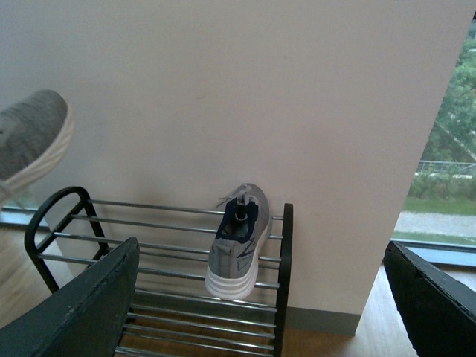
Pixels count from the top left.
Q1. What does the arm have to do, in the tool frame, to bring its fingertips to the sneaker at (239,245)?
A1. left: 0.8 cm, down: 23.1 cm, forward: 25.7 cm

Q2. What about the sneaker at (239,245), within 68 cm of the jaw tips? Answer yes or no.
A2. yes

